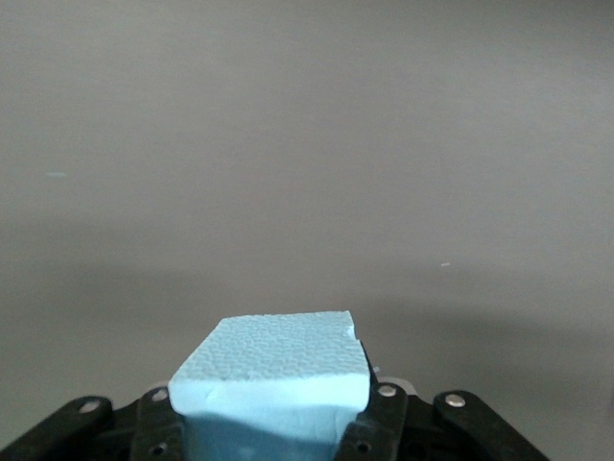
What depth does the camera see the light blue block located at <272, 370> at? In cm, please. 10.7cm
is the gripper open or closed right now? it's closed around the thing it's holding, with its fingers kept apart by it.
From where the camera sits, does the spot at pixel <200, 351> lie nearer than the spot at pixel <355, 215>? yes
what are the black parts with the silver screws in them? they're the fingers of the robot's gripper.
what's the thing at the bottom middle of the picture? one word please block
